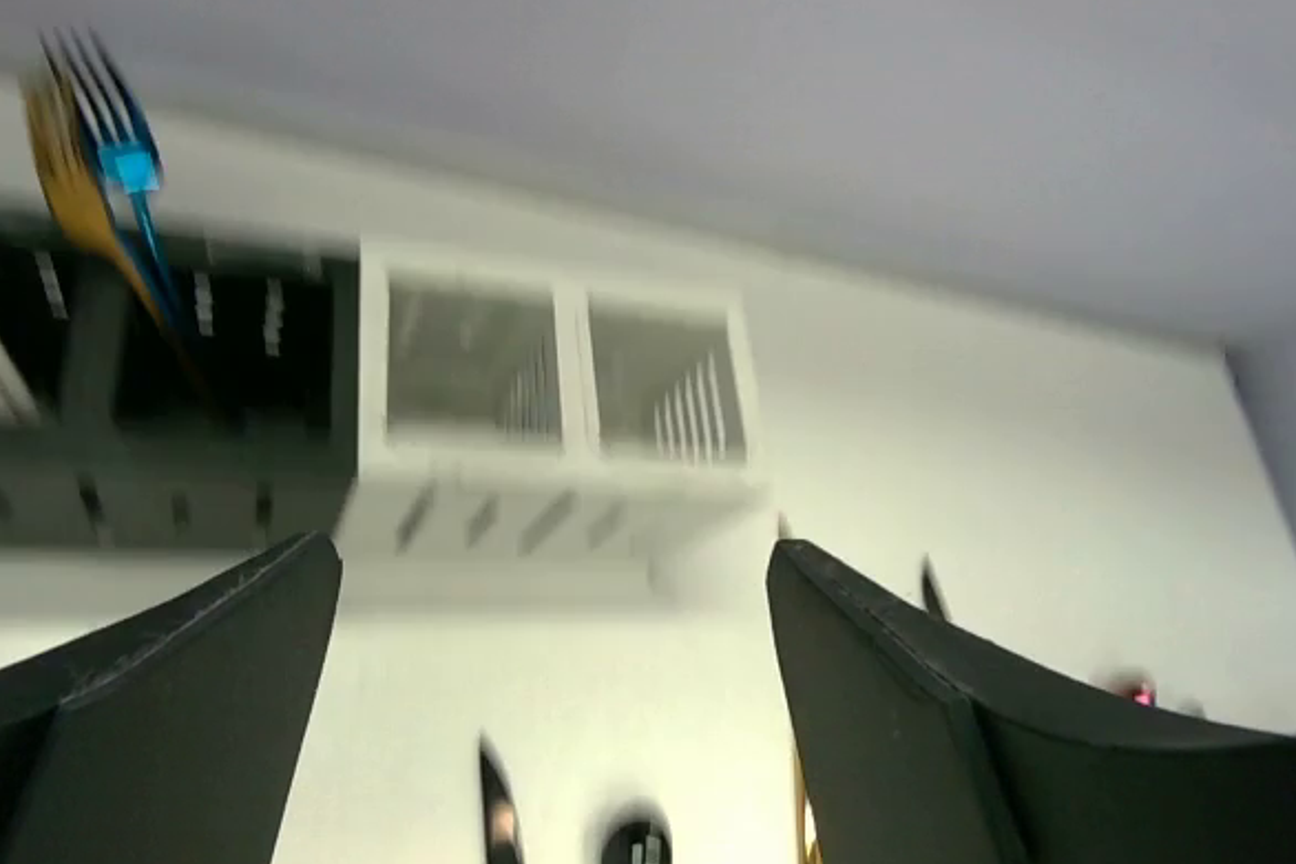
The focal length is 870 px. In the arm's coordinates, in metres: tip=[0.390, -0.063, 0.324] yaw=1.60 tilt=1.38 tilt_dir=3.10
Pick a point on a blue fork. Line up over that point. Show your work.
Blue fork: pixel (118, 131)
Going straight down, the gripper lands at: (331, 776)
Gap right in the image ≈ -0.121 m
Gap up in the image ≈ 0.184 m
Image right, in the arm's axes = (cos(yaw), sin(yaw)) = (cos(1.60), sin(1.60)) = (-0.029, 1.000)
Image up, in the arm's axes = (-sin(yaw), cos(yaw)) = (-1.000, -0.029)
Move = gap right * image right + gap up * image up = -0.121 * (-0.029, 1.000) + 0.184 * (-1.000, -0.029) = (-0.180, -0.126) m
New position = tip + move = (0.390, -0.063) + (-0.180, -0.126) = (0.210, -0.189) m
Length of the move = sqrt((-0.180)^2 + (-0.126)^2) = 0.220 m
Lined up already (within 0.02 m)? 0.220 >= 0.02, so no
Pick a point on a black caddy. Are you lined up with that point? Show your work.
Black caddy: pixel (105, 443)
Going straight down, the gripper lands at: (331, 776)
Gap right in the image ≈ -0.105 m
Gap up in the image ≈ 0.089 m
Image right, in the arm's axes = (cos(yaw), sin(yaw)) = (cos(1.60), sin(1.60)) = (-0.029, 1.000)
Image up, in the arm's axes = (-sin(yaw), cos(yaw)) = (-1.000, -0.029)
Move = gap right * image right + gap up * image up = -0.105 * (-0.029, 1.000) + 0.089 * (-1.000, -0.029) = (-0.086, -0.108) m
New position = tip + move = (0.390, -0.063) + (-0.086, -0.108) = (0.304, -0.171) m
Length of the move = sqrt((-0.086)^2 + (-0.108)^2) = 0.138 m
Lined up (within 0.02 m)? 0.138 >= 0.02, so no
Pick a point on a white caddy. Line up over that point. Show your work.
White caddy: pixel (551, 374)
Going straight down, the gripper lands at: (331, 776)
Gap right in the image ≈ 0.060 m
Gap up in the image ≈ 0.159 m
Image right, in the arm's axes = (cos(yaw), sin(yaw)) = (cos(1.60), sin(1.60)) = (-0.029, 1.000)
Image up, in the arm's axes = (-sin(yaw), cos(yaw)) = (-1.000, -0.029)
Move = gap right * image right + gap up * image up = 0.060 * (-0.029, 1.000) + 0.159 * (-1.000, -0.029) = (-0.161, 0.055) m
New position = tip + move = (0.390, -0.063) + (-0.161, 0.055) = (0.229, -0.008) m
Length of the move = sqrt((-0.161)^2 + 0.055^2) = 0.170 m
Lined up already (within 0.02 m)? 0.170 >= 0.02, so no
